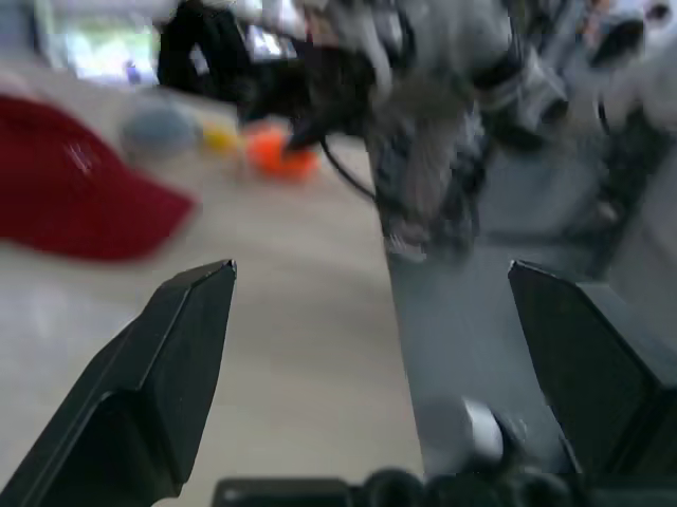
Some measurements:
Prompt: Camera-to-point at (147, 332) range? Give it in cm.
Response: 6.6 centimetres

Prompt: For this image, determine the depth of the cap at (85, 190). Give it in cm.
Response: 35.4 centimetres

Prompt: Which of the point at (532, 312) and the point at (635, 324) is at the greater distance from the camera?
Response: The point at (532, 312)

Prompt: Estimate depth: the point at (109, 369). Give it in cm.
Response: 6.1 centimetres

